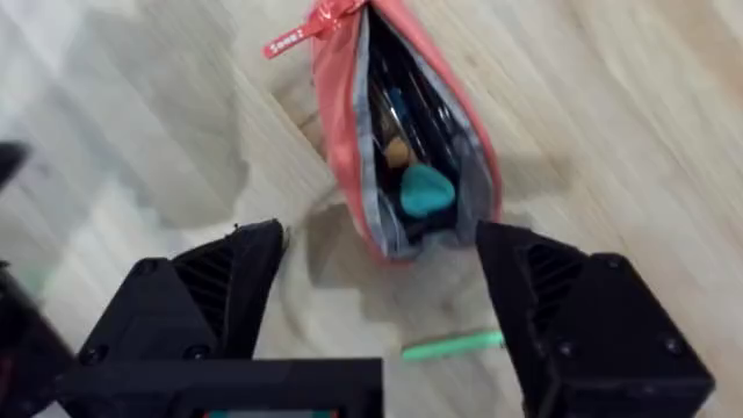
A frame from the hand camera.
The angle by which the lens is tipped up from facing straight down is 7 degrees.
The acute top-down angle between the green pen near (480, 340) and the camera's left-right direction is 13 degrees.
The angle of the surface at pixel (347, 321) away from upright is 90 degrees.
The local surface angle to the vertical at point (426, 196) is 76 degrees.
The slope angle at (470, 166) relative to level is 84 degrees.
